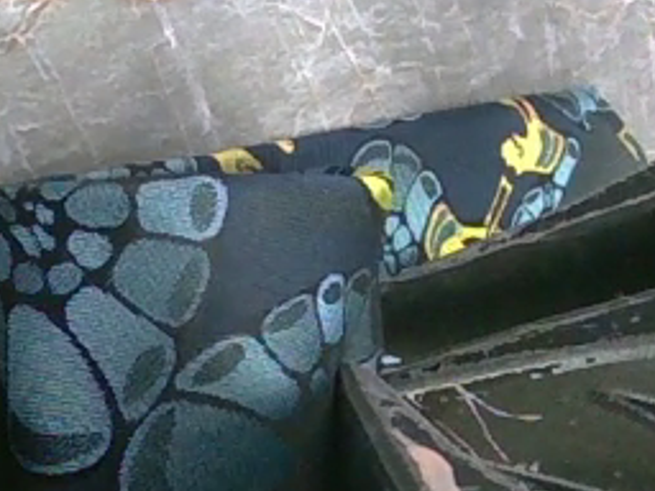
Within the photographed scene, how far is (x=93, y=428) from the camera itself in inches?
4.65

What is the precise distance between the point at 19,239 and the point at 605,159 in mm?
182

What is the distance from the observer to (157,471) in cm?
12.0

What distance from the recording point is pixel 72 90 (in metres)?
0.175

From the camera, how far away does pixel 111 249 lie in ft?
0.386

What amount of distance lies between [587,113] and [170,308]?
175mm

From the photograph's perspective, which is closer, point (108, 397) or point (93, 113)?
point (108, 397)

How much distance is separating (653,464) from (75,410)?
0.306ft

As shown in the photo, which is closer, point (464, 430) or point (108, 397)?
point (108, 397)

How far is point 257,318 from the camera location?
0.403 ft

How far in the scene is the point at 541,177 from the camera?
252mm

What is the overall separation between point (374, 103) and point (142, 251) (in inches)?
4.58

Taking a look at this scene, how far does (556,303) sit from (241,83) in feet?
0.220

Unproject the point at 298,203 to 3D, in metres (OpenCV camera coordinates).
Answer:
(-0.004, -0.005, 0.126)

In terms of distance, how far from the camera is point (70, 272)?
11.8 centimetres

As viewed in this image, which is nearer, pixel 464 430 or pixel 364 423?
pixel 364 423

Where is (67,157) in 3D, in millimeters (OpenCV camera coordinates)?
(-42, -14, 174)

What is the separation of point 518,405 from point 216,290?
63 mm

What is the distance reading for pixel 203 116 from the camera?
0.194 meters

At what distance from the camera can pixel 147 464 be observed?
0.119m

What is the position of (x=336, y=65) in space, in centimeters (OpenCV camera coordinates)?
(0.1, -3.5, 21.9)
